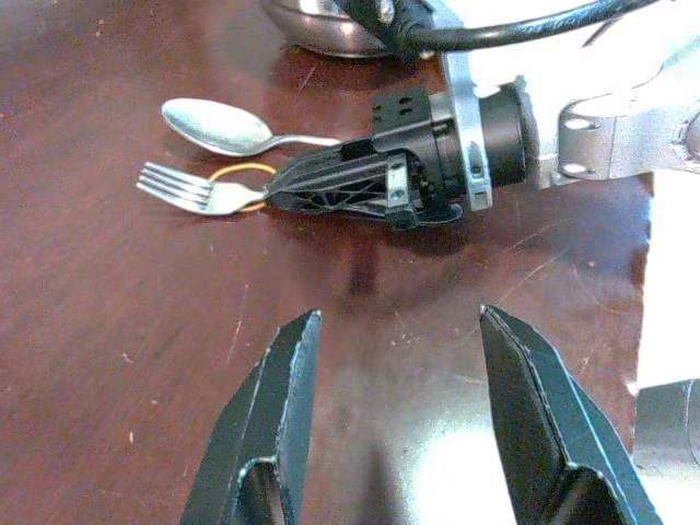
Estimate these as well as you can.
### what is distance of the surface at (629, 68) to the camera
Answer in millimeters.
168

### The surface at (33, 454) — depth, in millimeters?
183

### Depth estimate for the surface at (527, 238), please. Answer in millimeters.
246

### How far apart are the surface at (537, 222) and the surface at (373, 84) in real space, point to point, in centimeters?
17

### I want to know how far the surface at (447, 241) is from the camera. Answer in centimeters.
25

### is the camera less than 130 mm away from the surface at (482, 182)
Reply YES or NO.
NO

